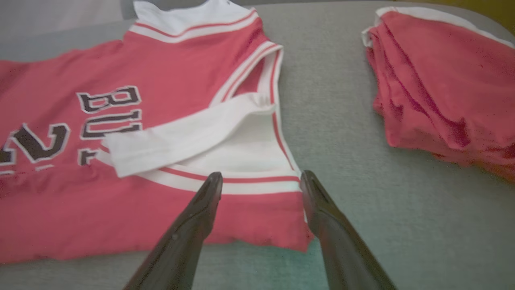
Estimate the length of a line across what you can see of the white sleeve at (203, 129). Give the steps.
Real size ≈ 13.0 cm
Opposite edges: (111, 157), (274, 109)
Apparent size = √((274 - 111)² + (157 - 109)²) = 170 px
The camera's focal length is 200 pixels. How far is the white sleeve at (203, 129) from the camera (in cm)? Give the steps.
Distance from the camera = focal length · real size / apparent size = 200 · 13.0 / 170 = 15.3 cm
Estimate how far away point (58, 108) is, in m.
0.201
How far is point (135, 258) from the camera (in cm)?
14.5
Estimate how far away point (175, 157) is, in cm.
15.5
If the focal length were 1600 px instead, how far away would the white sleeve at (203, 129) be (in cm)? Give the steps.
Distance from the camera = focal length · real size / apparent size = 1600 · 13.0 / 170 = 122.4 cm
